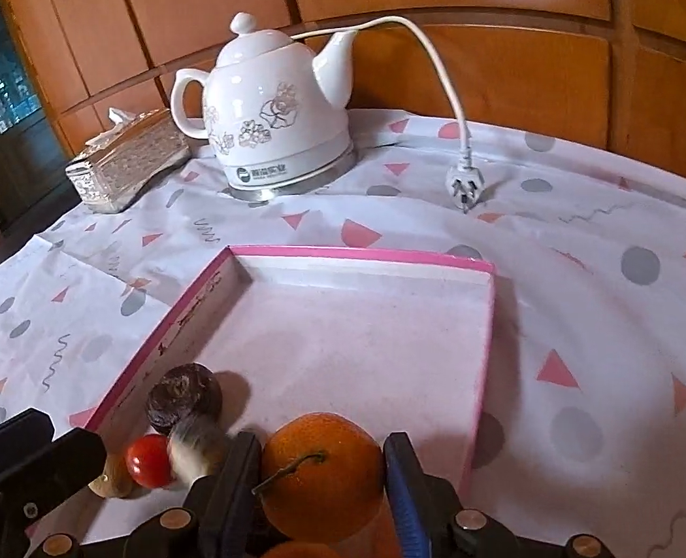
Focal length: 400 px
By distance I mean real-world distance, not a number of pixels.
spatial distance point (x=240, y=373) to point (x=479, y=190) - 24 cm
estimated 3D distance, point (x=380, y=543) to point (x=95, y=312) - 32 cm
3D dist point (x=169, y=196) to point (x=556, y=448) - 50 cm
